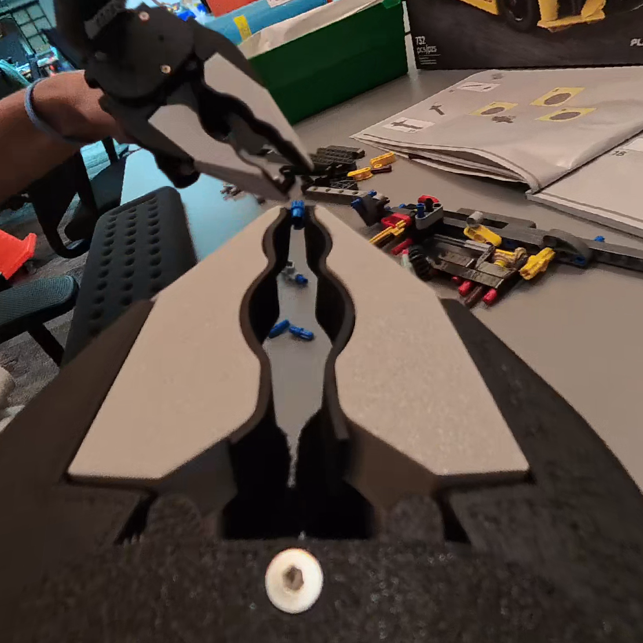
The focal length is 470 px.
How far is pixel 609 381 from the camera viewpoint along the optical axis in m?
0.205

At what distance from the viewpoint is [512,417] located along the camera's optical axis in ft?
0.248

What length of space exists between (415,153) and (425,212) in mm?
151

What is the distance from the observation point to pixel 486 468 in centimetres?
6.9

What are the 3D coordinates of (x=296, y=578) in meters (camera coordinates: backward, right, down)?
(-0.057, -0.003, 0.028)

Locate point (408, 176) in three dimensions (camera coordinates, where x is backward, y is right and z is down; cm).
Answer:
(-39.6, 7.6, -13.0)

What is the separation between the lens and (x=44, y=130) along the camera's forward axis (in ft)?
1.185

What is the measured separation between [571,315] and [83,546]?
23.4cm

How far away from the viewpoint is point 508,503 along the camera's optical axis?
66 mm

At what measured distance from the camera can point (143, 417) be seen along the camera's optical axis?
73mm

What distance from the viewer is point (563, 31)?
446 millimetres

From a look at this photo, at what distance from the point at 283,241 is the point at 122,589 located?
0.290ft

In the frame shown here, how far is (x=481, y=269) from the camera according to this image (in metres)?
0.269

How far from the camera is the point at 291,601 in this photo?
58 mm

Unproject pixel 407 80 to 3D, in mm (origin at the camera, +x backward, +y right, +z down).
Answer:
(-611, 119, -338)
